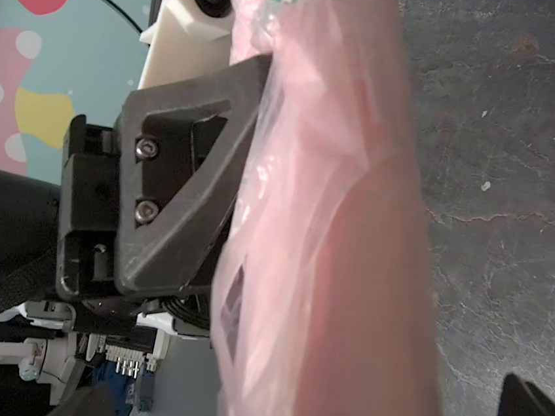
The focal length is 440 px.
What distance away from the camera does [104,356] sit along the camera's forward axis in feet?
3.08

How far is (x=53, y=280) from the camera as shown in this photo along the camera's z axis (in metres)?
0.21

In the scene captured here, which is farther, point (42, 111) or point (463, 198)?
point (42, 111)

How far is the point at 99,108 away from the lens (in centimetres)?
59.3

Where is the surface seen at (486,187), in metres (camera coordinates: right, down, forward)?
(0.167, -0.016, 0.341)

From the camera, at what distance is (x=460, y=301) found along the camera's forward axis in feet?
1.12

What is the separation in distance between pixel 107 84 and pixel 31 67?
0.285 feet

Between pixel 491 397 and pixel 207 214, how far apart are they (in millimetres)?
269

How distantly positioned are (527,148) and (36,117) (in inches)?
22.12

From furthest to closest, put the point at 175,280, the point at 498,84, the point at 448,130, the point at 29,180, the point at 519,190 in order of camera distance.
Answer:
1. the point at 448,130
2. the point at 498,84
3. the point at 519,190
4. the point at 29,180
5. the point at 175,280

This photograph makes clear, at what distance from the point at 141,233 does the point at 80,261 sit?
0.04m

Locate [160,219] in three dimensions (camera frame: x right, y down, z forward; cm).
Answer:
(-3.7, 0.3, 14.2)

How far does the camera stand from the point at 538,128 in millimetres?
315

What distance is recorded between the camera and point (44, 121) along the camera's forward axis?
1.903ft

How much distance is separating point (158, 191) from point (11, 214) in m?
0.10

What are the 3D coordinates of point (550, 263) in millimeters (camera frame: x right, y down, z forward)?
(184, 34, 291)

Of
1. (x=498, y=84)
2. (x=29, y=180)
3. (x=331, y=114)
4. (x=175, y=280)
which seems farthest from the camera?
(x=498, y=84)

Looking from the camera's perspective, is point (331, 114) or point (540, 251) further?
point (540, 251)

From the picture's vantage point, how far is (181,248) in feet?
0.47

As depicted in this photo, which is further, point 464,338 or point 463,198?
point 463,198

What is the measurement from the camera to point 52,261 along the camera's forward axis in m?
0.21

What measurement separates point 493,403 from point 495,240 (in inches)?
4.18

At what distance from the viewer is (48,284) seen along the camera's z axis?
21.2 centimetres
